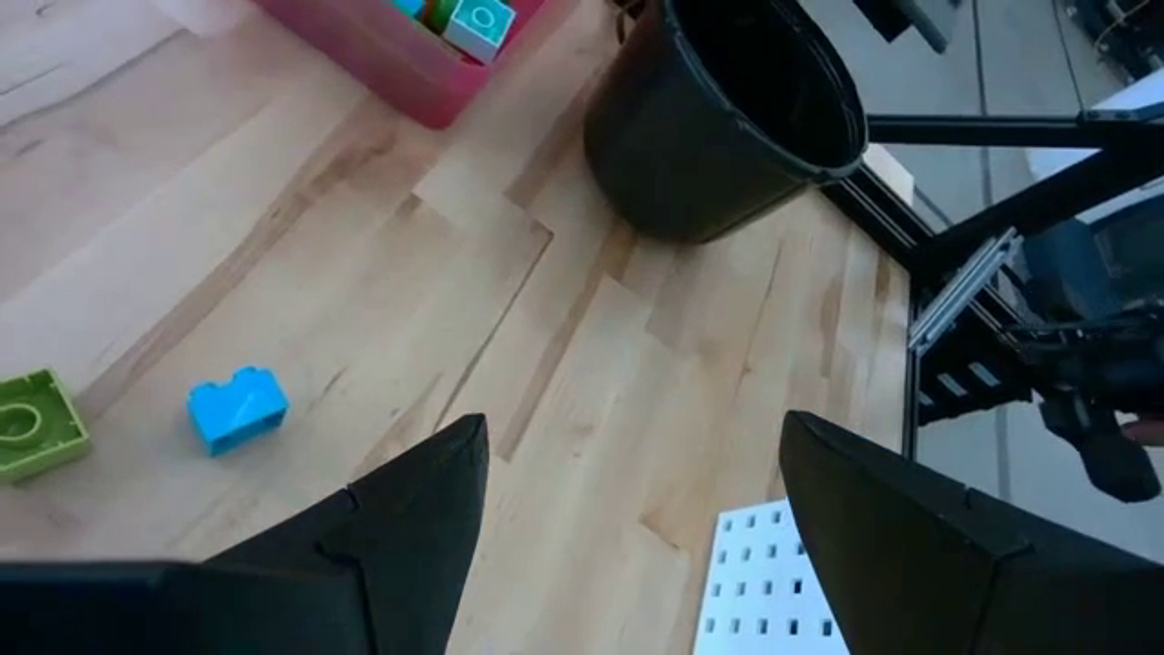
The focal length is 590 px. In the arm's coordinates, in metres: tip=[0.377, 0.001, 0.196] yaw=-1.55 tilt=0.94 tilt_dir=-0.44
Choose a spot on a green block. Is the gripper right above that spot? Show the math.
Green block: at (42, 430)
Going straight down, the gripper lands at: (375, 546)
Gap right in the image ≈ -0.126 m
Gap up in the image ≈ 0.031 m
Image right, in the arm's axes = (cos(yaw), sin(yaw)) = (cos(-1.55), sin(-1.55)) = (0.021, -1.000)
Image up, in the arm's axes = (-sin(yaw), cos(yaw)) = (1.000, 0.021)
Move = gap right × image right + gap up × image up = -0.126 × (0.021, -1.000) + 0.031 × (1.000, 0.021) = (0.028, 0.127) m
New position = tip + move = (0.377, 0.001) + (0.028, 0.127) = (0.405, 0.128) m
Length of the move = √(0.028² + 0.127²) = 0.130 m
Lined up (within 0.02 m)? 0.130 ≥ 0.02, so no
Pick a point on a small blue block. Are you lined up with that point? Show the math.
Small blue block: at (237, 408)
Going straight down, the gripper lands at: (375, 546)
Gap right in the image ≈ -0.069 m
Gap up in the image ≈ 0.045 m
Image right, in the arm's axes = (cos(yaw), sin(yaw)) = (cos(-1.55), sin(-1.55)) = (0.021, -1.000)
Image up, in the arm's axes = (-sin(yaw), cos(yaw)) = (1.000, 0.021)
Move = gap right × image right + gap up × image up = -0.069 × (0.021, -1.000) + 0.045 × (1.000, 0.021) = (0.044, 0.070) m
New position = tip + move = (0.377, 0.001) + (0.044, 0.070) = (0.421, 0.071) m
Length of the move = √(0.044² + 0.070²) = 0.083 m
Lined up (within 0.02 m)? 0.083 ≥ 0.02, so no
